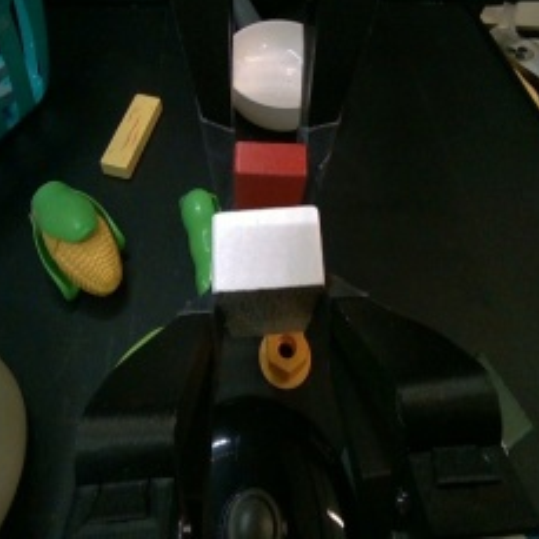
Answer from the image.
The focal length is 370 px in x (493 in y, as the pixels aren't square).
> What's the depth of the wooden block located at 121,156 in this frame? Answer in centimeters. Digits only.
31.1
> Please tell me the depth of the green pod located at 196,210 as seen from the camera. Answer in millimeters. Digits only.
265
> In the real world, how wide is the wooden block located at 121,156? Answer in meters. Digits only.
0.025
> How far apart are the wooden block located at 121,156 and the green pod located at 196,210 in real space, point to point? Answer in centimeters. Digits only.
9.3
